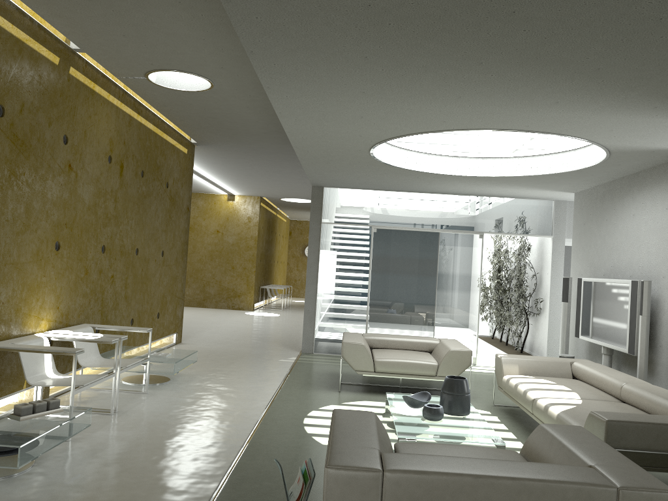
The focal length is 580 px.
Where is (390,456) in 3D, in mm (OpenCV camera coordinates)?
(255, 930, 2613)

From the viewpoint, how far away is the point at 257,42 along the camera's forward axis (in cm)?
339

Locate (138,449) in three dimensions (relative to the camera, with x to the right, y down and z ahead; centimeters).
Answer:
(-143, 145, 422)

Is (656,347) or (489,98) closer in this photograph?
(489,98)

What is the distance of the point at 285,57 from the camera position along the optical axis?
3.61 metres

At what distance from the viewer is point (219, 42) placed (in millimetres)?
5022

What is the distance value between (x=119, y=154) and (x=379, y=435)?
4991 millimetres

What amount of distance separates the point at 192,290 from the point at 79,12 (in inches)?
495

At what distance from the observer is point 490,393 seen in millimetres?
7031

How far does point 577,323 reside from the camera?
24.4 feet

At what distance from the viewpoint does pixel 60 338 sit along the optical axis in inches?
201

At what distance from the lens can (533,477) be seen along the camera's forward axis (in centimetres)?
245

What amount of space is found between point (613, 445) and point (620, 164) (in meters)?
3.63

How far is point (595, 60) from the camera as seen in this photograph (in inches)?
132

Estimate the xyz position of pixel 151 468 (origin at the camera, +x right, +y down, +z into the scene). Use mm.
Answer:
(-1221, 1452, 3860)

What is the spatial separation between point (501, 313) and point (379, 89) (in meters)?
7.54

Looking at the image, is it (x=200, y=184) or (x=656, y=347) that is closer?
(x=656, y=347)

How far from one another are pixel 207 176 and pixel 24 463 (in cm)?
1045

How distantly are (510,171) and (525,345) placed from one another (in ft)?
13.8

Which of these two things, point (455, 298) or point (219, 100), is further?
point (455, 298)

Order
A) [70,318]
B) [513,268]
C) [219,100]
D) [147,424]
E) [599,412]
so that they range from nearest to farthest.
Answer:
[599,412]
[147,424]
[70,318]
[219,100]
[513,268]

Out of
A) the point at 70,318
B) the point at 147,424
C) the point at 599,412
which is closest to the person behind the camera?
the point at 599,412

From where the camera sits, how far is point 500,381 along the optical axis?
6058mm
